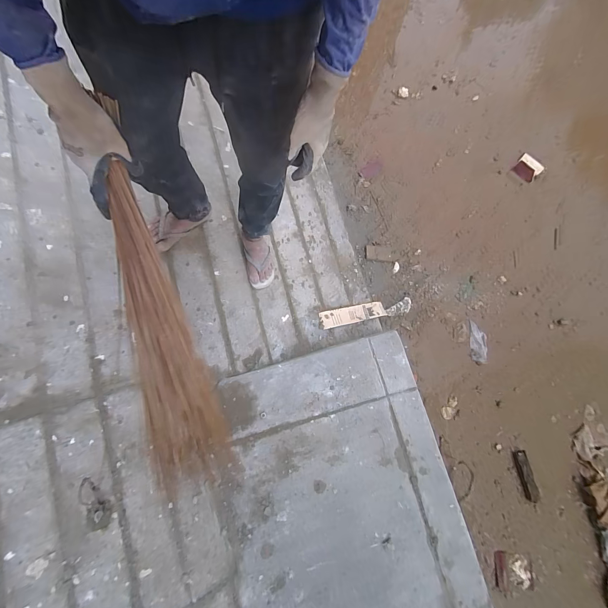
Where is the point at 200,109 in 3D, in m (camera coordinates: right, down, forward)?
(-0.403, -0.759, 1.138)

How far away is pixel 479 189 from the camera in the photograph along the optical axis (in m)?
1.365

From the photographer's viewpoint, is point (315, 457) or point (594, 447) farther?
point (594, 447)

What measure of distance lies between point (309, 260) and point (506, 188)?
1032mm

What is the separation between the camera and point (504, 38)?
5.127ft

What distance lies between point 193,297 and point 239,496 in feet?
2.020

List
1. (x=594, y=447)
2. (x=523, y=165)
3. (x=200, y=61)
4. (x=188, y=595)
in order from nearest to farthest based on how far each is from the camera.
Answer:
(x=200, y=61), (x=188, y=595), (x=594, y=447), (x=523, y=165)

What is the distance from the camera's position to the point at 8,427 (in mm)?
712

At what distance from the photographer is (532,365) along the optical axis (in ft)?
3.943

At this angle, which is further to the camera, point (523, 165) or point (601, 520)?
point (523, 165)

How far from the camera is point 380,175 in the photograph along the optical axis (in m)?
1.332

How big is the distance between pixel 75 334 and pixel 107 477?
15.45 inches

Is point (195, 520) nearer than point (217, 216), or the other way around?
point (195, 520)

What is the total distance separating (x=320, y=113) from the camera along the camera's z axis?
45.9cm

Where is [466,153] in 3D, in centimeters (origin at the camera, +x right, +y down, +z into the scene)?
(77.6, -72.0, 139.4)

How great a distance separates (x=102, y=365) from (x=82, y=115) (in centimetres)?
66.0

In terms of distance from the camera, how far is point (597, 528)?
3.512ft

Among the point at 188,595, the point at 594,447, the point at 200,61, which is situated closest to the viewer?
the point at 200,61

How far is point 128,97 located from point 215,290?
58.8 cm

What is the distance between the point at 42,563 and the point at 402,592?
93.2 centimetres

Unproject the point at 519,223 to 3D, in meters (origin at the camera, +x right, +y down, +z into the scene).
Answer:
(0.974, -0.367, 1.323)

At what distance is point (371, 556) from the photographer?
854mm

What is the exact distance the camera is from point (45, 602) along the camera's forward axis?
0.654m
